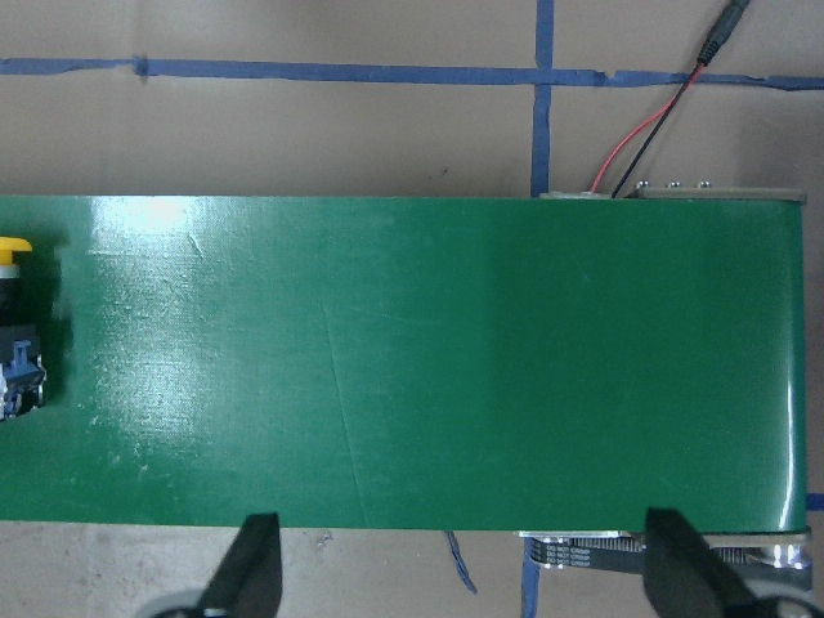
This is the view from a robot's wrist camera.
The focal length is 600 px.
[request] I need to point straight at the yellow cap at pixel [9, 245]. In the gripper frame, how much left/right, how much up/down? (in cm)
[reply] 19.6 centimeters to the left and 7.6 centimeters up
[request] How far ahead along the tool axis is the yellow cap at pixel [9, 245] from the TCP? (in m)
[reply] 0.115 meters
